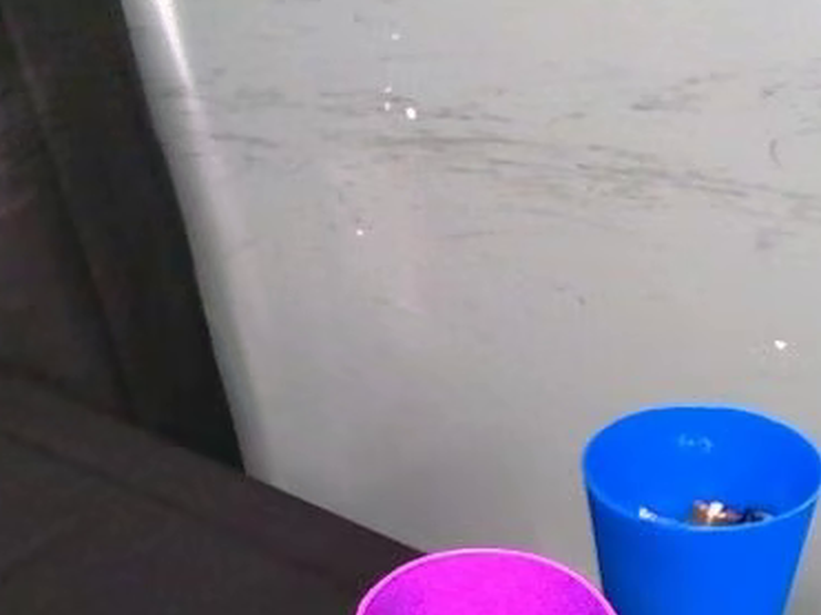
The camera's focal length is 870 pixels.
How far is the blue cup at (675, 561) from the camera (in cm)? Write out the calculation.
Real size ≈ 5.1 cm
Edge pixels: (596, 538), (789, 594)
Size in pixels = √((789 - 596)² + (594 - 538)²) = 201 px
Depth = focal length × real size / size in pixels = 870 × 5.1 / 201 = 22.1 cm
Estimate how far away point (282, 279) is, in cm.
94.7
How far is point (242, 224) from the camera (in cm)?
95.3
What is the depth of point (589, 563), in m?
0.812
